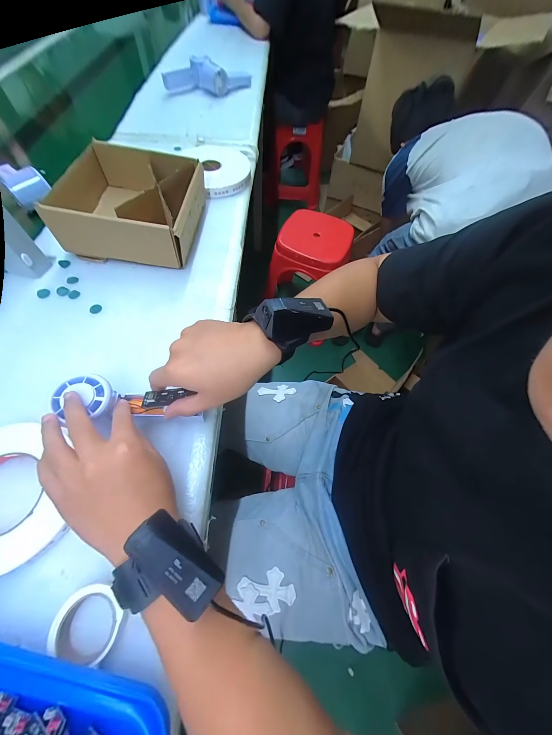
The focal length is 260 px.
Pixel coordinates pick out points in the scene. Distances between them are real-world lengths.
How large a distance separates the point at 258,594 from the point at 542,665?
0.327 metres

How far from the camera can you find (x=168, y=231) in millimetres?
369

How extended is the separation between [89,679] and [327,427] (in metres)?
0.377

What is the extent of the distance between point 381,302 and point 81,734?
0.472 meters

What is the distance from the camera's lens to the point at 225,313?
40.5 centimetres

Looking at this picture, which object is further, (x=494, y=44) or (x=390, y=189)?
(x=494, y=44)

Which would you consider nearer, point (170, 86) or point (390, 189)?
point (170, 86)

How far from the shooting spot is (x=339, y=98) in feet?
5.800

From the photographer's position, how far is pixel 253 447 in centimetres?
53.0

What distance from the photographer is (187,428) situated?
0.316 meters

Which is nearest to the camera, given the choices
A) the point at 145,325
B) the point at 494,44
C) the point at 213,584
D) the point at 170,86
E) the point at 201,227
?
the point at 213,584

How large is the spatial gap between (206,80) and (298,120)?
2.941 feet

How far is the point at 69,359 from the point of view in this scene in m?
0.361

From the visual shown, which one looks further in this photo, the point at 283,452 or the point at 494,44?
the point at 494,44

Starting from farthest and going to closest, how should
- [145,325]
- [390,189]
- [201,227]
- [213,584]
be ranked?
[390,189] → [201,227] → [145,325] → [213,584]

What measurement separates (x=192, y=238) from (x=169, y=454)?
34.3cm

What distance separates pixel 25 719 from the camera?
0.627ft

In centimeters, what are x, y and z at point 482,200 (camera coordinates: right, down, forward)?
(46.3, -37.5, 59.1)

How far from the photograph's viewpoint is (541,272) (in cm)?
17.9

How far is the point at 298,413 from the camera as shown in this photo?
19.73 inches

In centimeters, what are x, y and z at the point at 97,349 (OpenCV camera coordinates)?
(-25.2, -2.5, 37.3)

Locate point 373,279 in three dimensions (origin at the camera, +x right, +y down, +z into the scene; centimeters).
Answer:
(12.2, -11.0, 32.9)
